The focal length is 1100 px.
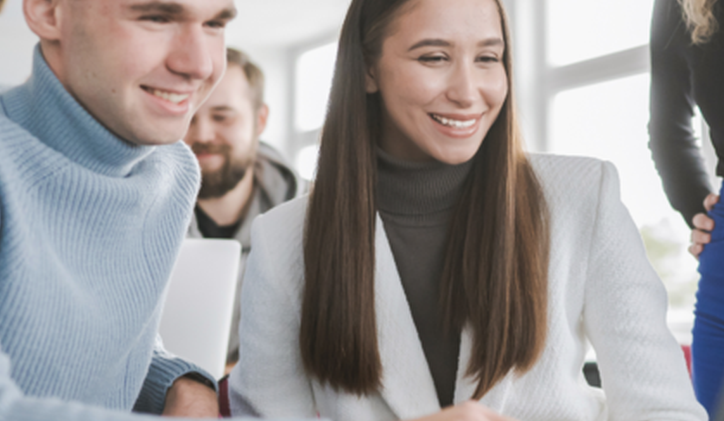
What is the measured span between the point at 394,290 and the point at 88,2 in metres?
0.54

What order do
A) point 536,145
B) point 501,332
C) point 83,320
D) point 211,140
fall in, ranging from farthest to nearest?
point 536,145 > point 211,140 > point 501,332 > point 83,320

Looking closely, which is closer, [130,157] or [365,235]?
[130,157]

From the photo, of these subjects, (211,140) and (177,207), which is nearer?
(177,207)

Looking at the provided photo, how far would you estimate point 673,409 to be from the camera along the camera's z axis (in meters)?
1.25

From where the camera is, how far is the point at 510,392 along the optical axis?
1.34 m

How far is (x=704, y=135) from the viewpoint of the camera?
4.87m

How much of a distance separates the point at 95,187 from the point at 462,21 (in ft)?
2.05

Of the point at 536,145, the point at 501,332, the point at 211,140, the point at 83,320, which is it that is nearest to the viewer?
the point at 83,320

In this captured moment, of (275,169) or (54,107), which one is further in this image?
(275,169)

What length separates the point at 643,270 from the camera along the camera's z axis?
1394 millimetres

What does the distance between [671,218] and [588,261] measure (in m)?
4.26

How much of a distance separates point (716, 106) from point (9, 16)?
257 inches

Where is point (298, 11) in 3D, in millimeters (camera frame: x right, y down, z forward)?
(-441, -1377, 7520)

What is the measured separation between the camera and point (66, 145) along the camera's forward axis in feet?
3.45

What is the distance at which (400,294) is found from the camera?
1390 mm

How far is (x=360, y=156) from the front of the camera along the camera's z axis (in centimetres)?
148

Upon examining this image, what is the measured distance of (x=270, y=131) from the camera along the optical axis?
9.09 m

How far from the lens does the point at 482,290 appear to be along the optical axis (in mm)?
1371

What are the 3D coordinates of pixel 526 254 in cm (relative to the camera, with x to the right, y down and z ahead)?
(21, 6, 138)

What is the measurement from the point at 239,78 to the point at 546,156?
154cm

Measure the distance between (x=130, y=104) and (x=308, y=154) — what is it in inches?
299

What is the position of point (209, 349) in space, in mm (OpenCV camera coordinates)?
(-271, 247, 1999)
